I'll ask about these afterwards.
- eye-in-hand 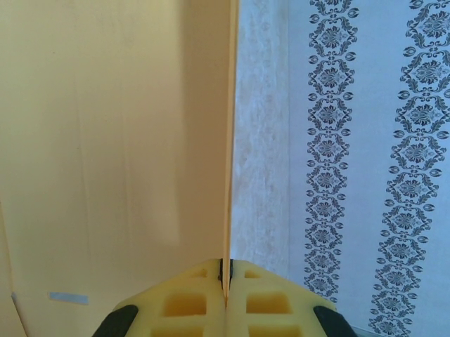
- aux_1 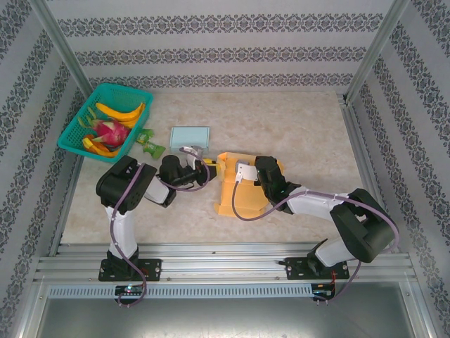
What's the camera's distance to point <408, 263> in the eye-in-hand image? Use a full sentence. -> The camera is separated from point <408, 263> in the eye-in-hand image by 18.9 in.
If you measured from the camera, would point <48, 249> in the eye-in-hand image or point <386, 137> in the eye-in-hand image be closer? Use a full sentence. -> Between point <48, 249> in the eye-in-hand image and point <386, 137> in the eye-in-hand image, the one more in the foreground is point <48, 249> in the eye-in-hand image.
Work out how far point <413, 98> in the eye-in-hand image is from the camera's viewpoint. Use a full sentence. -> The distance from the camera to point <413, 98> in the eye-in-hand image comes out to 15.8 in.
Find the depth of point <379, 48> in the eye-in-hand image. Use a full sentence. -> The range from the camera to point <379, 48> in the eye-in-hand image is 15.8 in.
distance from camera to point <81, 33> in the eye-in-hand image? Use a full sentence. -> The range from the camera to point <81, 33> in the eye-in-hand image is 3.8 in.
